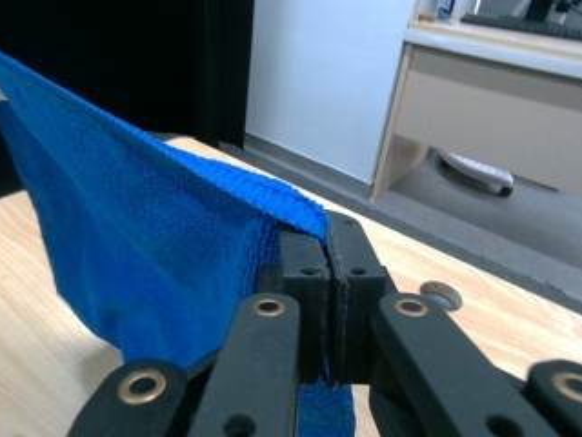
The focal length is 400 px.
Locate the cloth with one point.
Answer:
[133, 246]

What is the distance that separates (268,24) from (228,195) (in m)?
1.832

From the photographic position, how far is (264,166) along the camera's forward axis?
6.327 ft

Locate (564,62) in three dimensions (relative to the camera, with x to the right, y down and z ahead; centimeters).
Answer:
(80.5, -45.8, 117.5)

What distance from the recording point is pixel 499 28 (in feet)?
4.780

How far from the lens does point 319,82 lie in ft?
5.571

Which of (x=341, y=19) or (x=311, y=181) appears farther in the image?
(x=311, y=181)

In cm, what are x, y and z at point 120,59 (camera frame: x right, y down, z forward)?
(-57.5, -53.8, 131.5)

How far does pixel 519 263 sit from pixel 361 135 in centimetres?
78.2

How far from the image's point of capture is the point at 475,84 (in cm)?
136.6

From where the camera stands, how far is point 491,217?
1737mm

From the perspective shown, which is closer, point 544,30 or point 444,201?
point 544,30

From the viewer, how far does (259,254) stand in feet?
0.353

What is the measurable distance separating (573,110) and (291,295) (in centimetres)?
147.5

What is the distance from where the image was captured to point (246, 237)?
109mm

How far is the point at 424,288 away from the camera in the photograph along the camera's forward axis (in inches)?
19.12

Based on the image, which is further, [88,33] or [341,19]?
[341,19]

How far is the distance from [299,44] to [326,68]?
0.533ft
